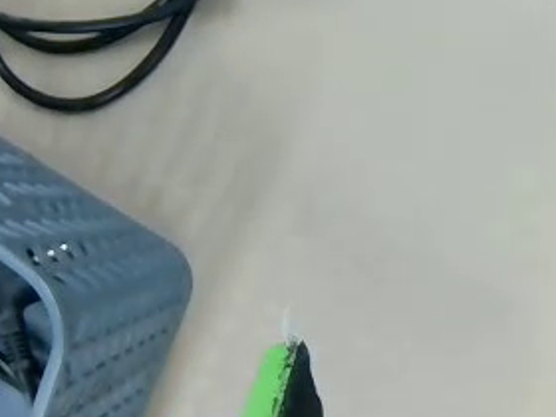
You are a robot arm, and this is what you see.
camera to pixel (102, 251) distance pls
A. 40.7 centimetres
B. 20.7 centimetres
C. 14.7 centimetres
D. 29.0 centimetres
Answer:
D
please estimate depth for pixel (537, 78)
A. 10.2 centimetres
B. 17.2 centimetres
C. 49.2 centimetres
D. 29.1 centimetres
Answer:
D
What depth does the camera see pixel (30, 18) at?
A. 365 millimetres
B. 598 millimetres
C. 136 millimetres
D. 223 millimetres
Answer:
A
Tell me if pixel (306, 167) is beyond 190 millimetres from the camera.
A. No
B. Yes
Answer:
B
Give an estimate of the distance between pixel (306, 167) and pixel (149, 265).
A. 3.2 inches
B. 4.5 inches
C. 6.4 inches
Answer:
A
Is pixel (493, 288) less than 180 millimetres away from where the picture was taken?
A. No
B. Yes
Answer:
A
